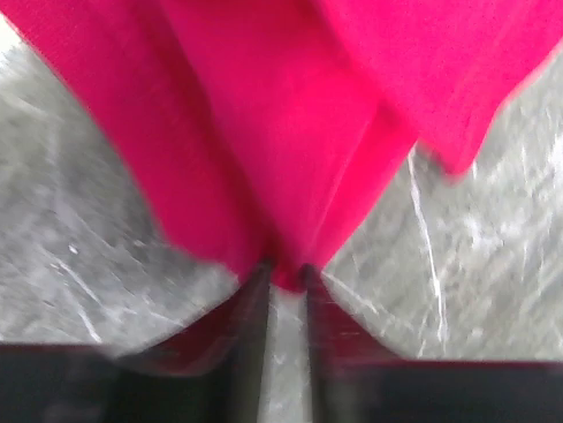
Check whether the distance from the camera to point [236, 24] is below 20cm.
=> Yep.
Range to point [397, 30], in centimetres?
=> Approx. 13.5cm.
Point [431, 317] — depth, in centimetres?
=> Approx. 21.4cm.
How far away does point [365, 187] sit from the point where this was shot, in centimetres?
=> Approx. 14.9cm.
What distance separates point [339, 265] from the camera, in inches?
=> Approx. 7.2in.
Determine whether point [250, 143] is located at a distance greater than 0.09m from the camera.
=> Yep.
